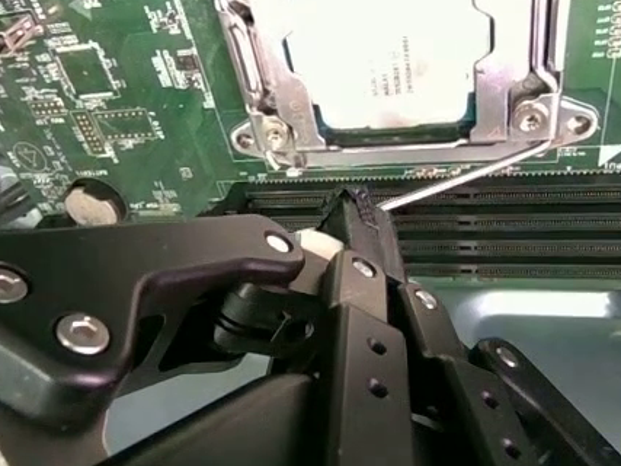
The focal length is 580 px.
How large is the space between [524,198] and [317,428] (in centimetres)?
11.8

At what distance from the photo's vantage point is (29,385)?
0.219ft

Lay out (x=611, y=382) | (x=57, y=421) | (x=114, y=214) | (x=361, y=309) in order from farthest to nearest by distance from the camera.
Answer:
(x=114, y=214) > (x=611, y=382) > (x=361, y=309) > (x=57, y=421)

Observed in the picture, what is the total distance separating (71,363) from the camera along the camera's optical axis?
6.8cm

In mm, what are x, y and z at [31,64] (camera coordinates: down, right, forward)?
(-52, -87, 182)

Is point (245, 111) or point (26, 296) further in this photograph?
point (245, 111)

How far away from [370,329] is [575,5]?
93 millimetres

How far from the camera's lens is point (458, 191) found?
0.571 feet

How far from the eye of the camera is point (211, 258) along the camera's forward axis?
0.10 m

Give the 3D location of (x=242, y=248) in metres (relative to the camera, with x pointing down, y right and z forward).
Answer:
(0.003, -0.013, 0.109)

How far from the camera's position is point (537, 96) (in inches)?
5.72

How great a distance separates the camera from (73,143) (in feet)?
0.65

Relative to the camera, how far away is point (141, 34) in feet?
0.54

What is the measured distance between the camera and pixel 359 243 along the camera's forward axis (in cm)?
13.6

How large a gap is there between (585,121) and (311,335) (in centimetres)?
9.6

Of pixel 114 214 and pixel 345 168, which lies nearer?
pixel 345 168

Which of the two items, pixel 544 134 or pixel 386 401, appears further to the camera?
pixel 544 134

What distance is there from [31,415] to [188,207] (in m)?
0.14

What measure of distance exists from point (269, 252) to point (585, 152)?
98mm

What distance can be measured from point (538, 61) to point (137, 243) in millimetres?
104

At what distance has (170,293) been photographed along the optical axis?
0.09 meters

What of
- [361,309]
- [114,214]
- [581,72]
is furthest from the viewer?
[114,214]

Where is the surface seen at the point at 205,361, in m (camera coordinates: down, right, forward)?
(0.025, -0.020, 0.109)
